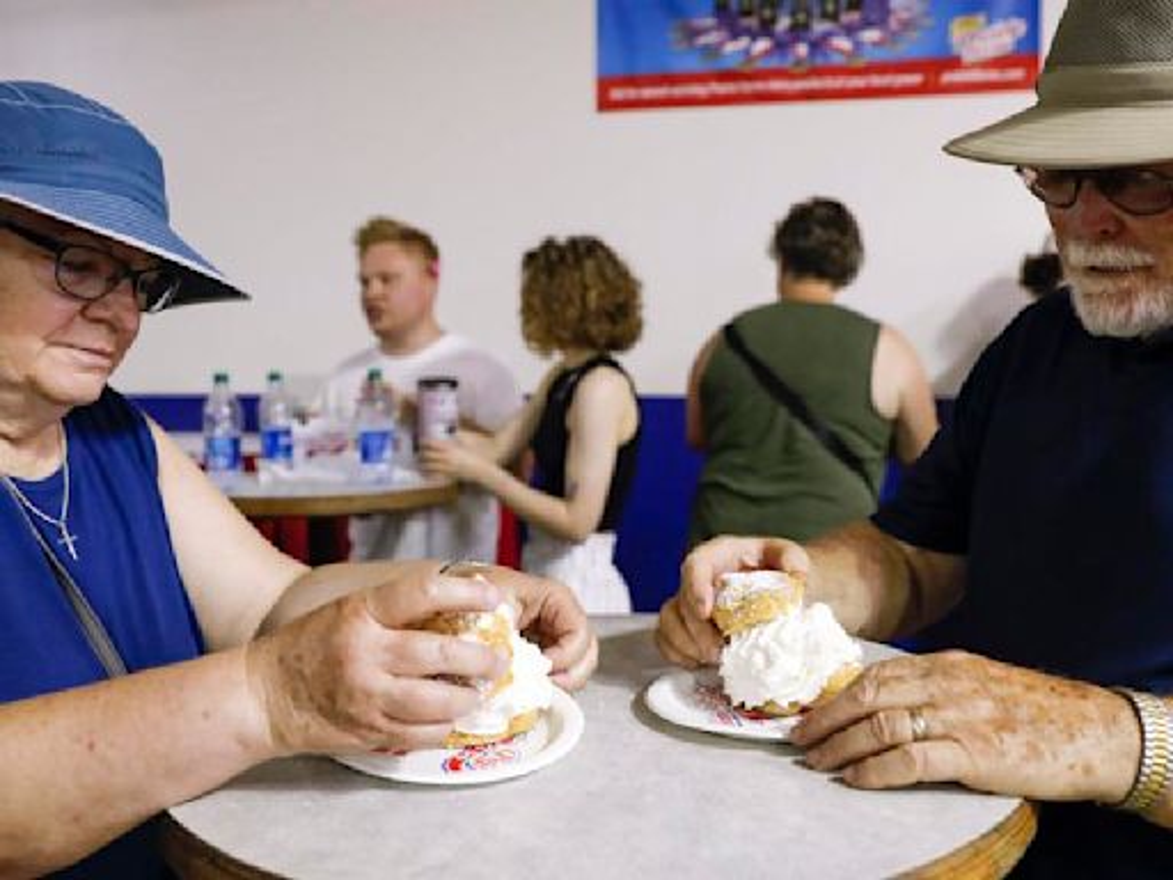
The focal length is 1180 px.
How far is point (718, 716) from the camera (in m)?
1.30
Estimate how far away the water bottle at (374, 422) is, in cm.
374.7
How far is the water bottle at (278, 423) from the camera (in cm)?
388.9
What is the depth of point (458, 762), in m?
1.14
